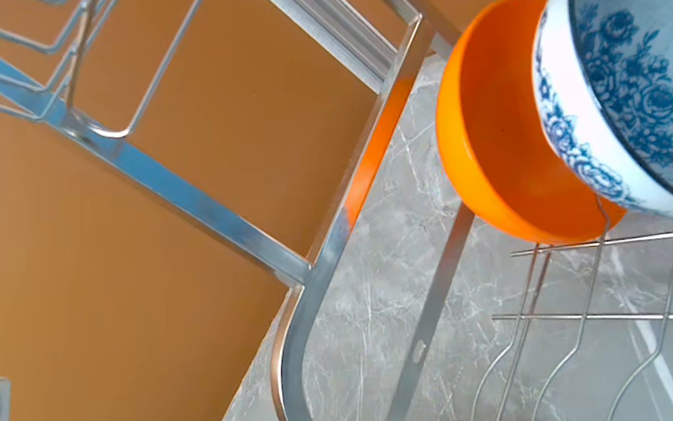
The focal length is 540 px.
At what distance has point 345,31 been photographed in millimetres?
719

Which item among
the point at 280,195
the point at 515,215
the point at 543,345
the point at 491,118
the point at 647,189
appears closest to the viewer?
the point at 647,189

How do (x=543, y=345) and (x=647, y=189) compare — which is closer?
(x=647, y=189)

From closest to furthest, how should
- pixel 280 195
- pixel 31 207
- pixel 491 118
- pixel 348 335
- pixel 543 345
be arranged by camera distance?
pixel 491 118 → pixel 543 345 → pixel 348 335 → pixel 31 207 → pixel 280 195

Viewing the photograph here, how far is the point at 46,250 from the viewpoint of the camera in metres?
0.58

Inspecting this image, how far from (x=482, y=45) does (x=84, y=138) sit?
0.18m

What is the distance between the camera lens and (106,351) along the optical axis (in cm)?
60.5

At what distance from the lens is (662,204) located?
199 millimetres

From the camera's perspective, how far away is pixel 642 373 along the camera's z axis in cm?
26.8

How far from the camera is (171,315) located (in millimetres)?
639

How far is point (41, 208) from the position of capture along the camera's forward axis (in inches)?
22.64

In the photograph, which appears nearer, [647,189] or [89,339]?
[647,189]

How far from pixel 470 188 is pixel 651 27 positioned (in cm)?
10.5

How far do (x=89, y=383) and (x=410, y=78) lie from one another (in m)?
0.51

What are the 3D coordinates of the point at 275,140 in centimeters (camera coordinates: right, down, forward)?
(-8.2, -8.1, 70.1)

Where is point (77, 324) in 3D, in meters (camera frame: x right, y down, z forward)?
(-0.300, 0.124, 0.590)

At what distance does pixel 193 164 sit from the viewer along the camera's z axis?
0.65 m

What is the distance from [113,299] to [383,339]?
34.2cm

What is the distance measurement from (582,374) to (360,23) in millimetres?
531

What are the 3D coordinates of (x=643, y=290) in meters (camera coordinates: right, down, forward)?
(0.160, 0.041, 0.293)

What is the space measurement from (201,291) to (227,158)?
158mm

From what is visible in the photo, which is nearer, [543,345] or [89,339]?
[543,345]

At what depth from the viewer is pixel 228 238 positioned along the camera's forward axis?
234mm
